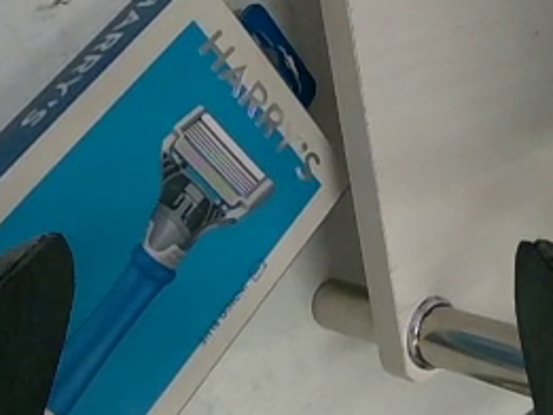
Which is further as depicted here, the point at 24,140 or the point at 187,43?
the point at 187,43

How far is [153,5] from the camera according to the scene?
302 mm

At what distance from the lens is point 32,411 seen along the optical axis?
135 mm

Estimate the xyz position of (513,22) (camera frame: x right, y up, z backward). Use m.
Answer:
(0.106, 0.083, -0.362)

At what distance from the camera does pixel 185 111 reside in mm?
303

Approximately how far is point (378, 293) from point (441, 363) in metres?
0.038

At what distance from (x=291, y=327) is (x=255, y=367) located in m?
0.025

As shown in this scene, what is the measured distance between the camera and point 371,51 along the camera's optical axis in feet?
1.029

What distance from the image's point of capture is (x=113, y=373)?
0.300m

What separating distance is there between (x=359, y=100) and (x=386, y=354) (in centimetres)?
10.9

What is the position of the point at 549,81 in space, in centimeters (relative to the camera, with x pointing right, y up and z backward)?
(12.9, 5.9, -38.3)

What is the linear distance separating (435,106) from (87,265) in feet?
0.495

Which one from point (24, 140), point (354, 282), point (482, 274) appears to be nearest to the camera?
point (24, 140)

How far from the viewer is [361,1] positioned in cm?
30.8

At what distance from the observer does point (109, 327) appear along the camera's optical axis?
29.6cm

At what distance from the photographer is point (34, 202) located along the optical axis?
275mm

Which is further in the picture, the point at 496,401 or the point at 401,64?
the point at 496,401

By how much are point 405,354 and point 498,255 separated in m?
0.068

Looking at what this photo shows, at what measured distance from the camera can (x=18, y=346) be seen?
0.127 m

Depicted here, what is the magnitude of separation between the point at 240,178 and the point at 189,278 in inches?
1.66

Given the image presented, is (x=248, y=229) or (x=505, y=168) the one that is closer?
(x=248, y=229)

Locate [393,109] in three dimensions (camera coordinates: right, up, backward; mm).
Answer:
(46, 39, -323)

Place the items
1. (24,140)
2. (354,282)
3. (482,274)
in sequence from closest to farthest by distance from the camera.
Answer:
(24,140)
(482,274)
(354,282)
